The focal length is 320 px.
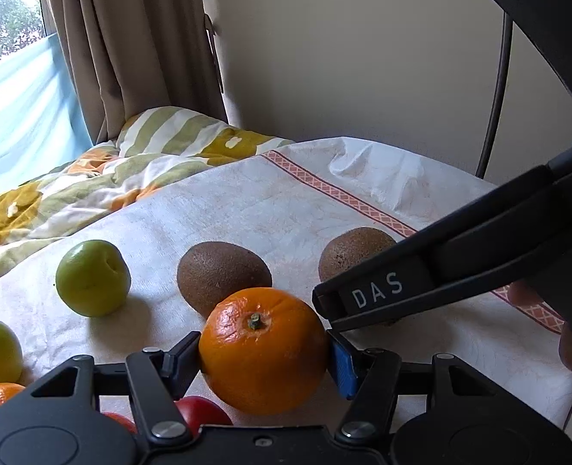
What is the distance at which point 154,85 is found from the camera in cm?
110.4

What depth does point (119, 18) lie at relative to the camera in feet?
2.871

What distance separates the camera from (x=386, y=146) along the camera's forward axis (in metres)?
0.286

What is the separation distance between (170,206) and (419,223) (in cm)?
23.7

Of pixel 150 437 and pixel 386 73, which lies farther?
pixel 386 73

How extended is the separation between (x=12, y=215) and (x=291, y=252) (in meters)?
0.894

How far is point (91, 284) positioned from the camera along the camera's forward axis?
175 mm

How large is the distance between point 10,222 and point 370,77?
1.064 metres

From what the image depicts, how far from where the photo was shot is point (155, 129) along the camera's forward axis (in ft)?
3.251

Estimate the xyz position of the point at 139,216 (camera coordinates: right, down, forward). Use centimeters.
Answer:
(-14.7, -1.8, 30.1)

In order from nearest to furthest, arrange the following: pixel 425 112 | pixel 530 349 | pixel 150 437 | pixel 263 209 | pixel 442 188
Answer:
pixel 150 437, pixel 530 349, pixel 442 188, pixel 263 209, pixel 425 112

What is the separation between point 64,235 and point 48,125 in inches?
33.71

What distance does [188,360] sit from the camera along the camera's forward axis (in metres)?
0.110

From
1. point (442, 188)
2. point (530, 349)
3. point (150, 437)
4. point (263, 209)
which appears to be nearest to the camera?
point (150, 437)

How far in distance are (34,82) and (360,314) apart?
5.107ft

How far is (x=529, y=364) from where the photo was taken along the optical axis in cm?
14.0

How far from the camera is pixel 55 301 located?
8.20 inches

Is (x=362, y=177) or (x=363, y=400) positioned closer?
(x=363, y=400)

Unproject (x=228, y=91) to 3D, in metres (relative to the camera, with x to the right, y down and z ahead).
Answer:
(-0.248, -0.637, 1.329)

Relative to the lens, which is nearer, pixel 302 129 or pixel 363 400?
pixel 363 400

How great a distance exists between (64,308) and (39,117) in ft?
4.484

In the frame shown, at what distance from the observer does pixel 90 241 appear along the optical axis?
0.622 ft

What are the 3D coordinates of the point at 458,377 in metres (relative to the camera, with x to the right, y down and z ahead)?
(0.055, 0.044, 0.083)
